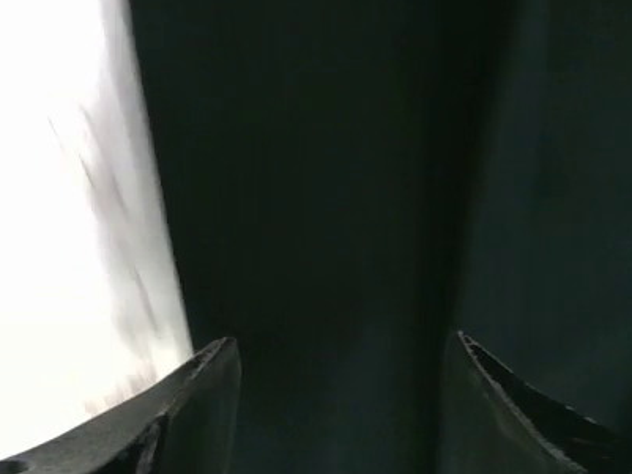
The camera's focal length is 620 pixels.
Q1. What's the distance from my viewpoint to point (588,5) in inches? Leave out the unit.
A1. 6.8

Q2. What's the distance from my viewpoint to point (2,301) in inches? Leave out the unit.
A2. 5.8

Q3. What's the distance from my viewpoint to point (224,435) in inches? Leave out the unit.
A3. 5.0

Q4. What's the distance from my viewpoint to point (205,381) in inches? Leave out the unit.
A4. 4.5

